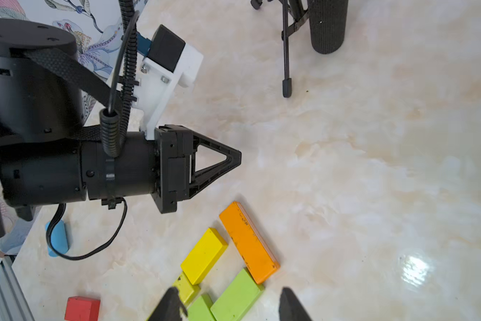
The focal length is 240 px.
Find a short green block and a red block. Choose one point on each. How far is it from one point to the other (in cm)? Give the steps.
Short green block: pixel (239, 297), depth ≈ 26.3 cm
Red block: pixel (83, 307), depth ≈ 36.7 cm
Offset across the image ≈ 24.3 cm
Depth offset = 36.7 - 26.3 = 10.4 cm
Total distance = sqrt(offset across the image^2 + depth offset^2) = sqrt(24.3^2 + 10.4^2) = 26.4 cm
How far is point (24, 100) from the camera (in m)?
0.136
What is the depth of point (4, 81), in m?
0.129
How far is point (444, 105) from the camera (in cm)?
24.0
